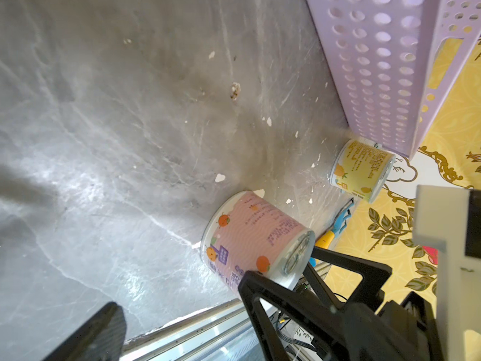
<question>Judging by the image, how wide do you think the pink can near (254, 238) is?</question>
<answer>approximately 0.09m</answer>
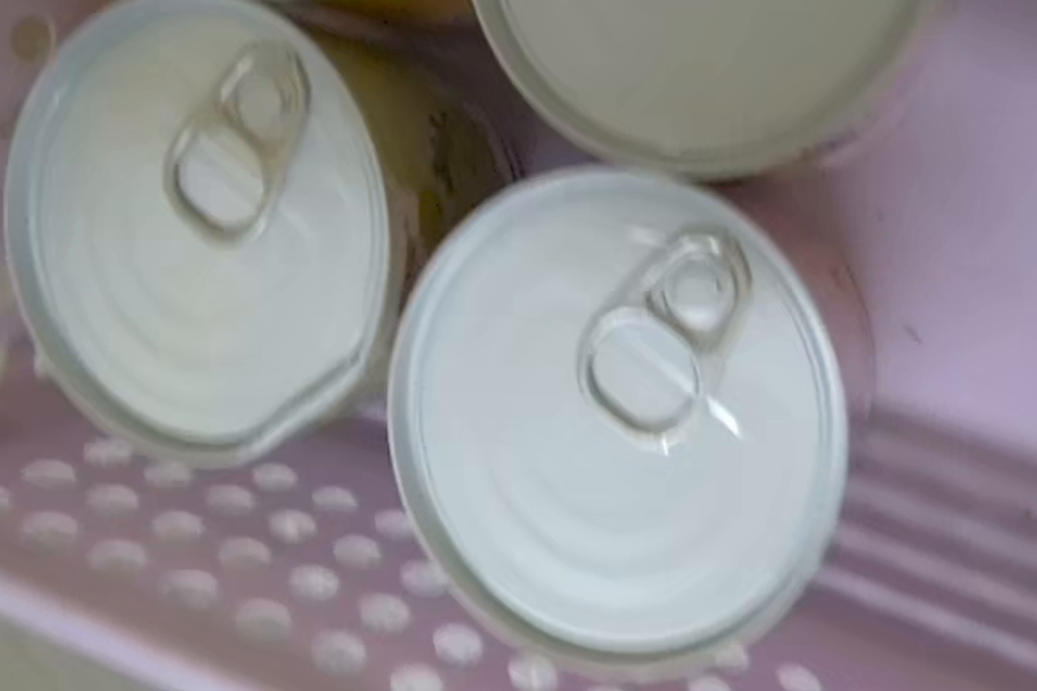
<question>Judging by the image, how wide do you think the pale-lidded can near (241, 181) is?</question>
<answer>approximately 0.08m</answer>
